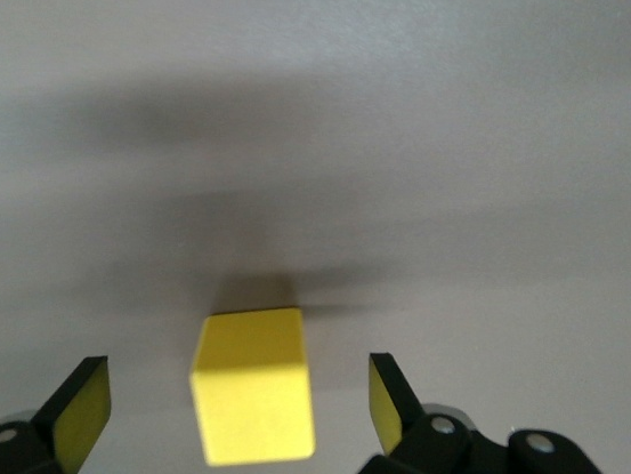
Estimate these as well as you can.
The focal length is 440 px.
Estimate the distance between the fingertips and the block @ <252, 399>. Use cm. 2.9
